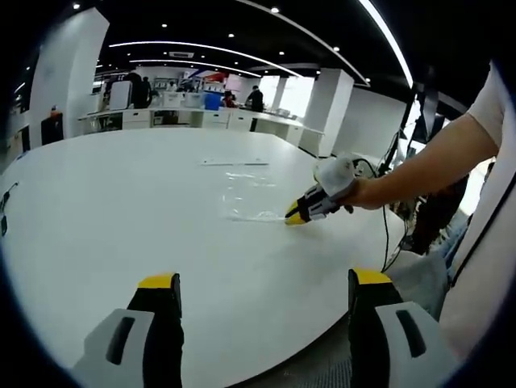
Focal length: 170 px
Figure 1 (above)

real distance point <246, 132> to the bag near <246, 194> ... 82.3 cm
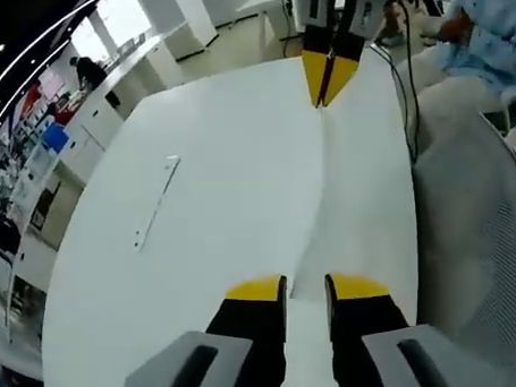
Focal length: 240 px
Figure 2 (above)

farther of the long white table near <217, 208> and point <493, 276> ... the long white table near <217, 208>
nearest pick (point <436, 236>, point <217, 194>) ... point <436, 236>
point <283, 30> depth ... 218.2 cm
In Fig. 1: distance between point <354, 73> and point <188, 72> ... 571.7 cm
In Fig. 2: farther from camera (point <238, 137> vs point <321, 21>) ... point <238, 137>
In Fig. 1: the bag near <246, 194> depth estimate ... 47.0 cm
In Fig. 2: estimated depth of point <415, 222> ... 31.6 cm
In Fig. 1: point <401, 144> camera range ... 68.5 cm
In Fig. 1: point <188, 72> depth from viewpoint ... 485.1 cm
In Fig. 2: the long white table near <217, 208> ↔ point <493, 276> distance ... 49.1 cm
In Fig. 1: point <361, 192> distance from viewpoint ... 28.4 cm
